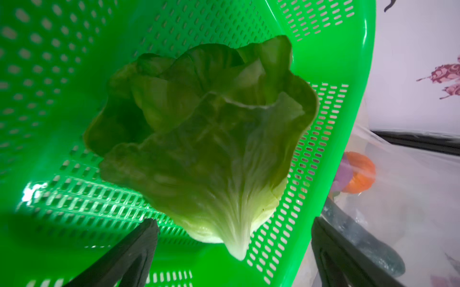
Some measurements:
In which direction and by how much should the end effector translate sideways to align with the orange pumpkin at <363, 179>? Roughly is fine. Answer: 23 centimetres right.
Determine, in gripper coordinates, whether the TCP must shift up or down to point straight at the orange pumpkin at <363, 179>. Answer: Down.
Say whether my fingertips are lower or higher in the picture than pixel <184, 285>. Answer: Higher.
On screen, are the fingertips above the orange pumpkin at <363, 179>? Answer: No.
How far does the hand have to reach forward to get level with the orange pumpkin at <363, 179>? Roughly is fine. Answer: About 16 centimetres.
